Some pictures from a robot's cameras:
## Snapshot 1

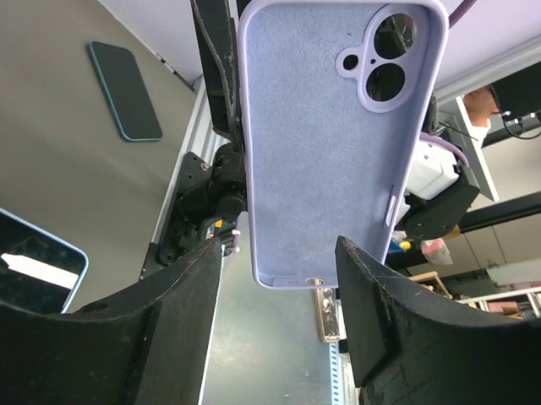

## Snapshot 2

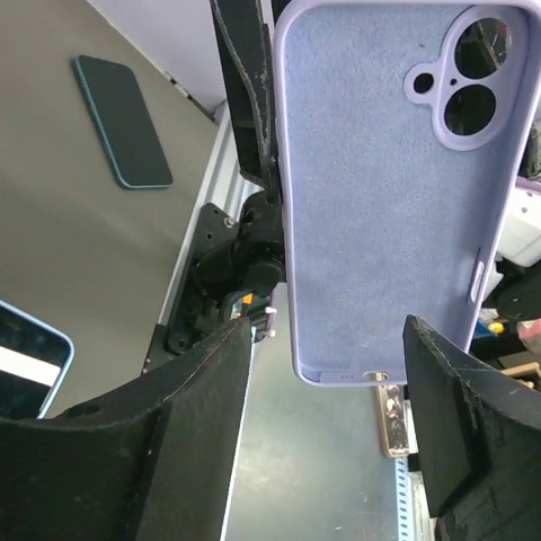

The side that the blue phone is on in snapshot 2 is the left.
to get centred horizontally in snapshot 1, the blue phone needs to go right.
